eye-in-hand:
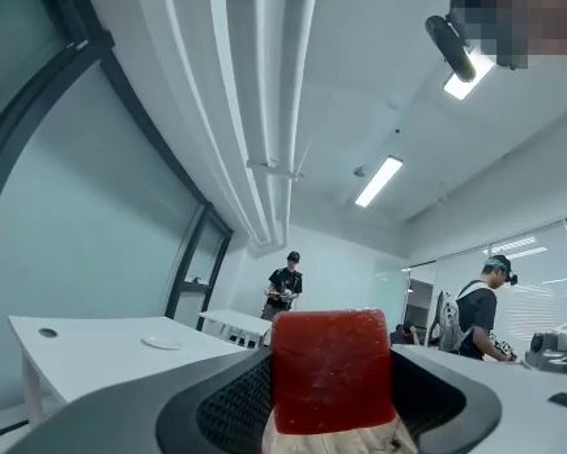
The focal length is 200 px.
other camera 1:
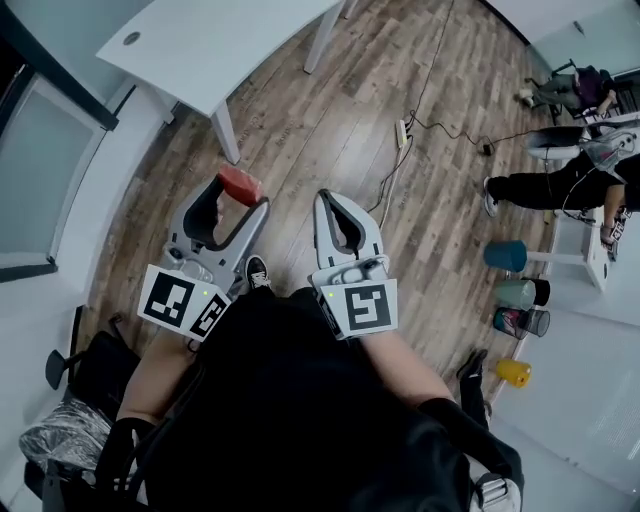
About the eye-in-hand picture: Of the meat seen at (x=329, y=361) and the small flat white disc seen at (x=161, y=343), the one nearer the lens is the meat.
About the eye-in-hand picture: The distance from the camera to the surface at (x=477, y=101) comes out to 1.29 metres.
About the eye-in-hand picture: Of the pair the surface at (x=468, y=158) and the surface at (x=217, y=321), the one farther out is the surface at (x=468, y=158).
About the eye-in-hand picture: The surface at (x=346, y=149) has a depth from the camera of 2.79 metres.
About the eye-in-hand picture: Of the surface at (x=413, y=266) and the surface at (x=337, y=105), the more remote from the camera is the surface at (x=413, y=266).
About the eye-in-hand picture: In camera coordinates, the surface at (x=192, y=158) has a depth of 1.37 metres.
